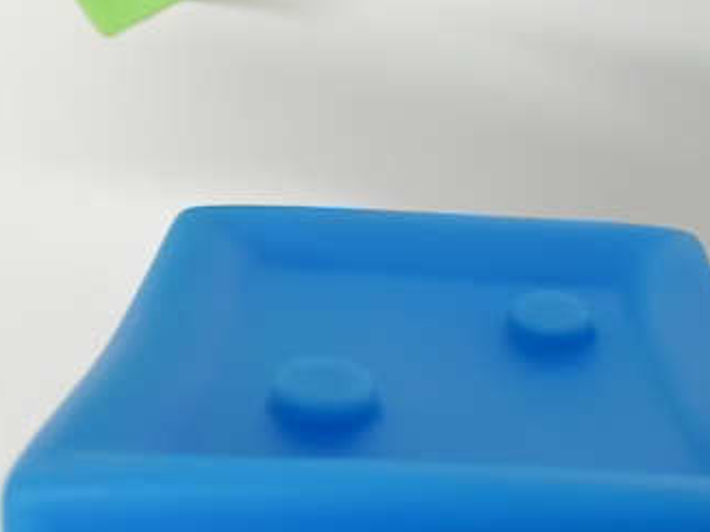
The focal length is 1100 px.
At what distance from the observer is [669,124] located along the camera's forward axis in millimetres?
235

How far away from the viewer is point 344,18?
0.768 feet

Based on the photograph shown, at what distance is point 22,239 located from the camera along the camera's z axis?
0.26 meters

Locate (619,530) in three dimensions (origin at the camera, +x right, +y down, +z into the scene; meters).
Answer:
(0.017, 0.017, 0.070)

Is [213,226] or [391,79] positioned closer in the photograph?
[213,226]

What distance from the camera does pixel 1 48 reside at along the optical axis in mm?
243

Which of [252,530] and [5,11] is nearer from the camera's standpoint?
[252,530]

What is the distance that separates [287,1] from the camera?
0.23 meters

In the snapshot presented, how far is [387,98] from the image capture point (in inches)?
9.42

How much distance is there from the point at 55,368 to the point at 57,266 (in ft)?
0.08

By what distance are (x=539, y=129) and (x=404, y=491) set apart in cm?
17.7

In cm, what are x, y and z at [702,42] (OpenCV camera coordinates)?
(7.4, -4.8, 22.8)

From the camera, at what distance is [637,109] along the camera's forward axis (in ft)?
0.77

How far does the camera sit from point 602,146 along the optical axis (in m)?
0.24

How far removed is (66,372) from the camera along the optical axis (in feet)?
0.88

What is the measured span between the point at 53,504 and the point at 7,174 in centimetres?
19.2

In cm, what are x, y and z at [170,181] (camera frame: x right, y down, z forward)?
(-4.1, -1.9, 25.0)

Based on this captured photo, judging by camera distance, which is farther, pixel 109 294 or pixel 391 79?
pixel 109 294

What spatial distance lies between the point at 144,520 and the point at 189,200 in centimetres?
18.3

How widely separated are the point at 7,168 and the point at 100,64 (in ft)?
0.11

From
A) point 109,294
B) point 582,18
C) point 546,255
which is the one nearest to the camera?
point 546,255

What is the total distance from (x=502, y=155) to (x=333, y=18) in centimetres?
4.8

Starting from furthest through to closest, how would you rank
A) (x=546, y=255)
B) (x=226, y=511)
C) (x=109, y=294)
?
(x=109, y=294), (x=546, y=255), (x=226, y=511)
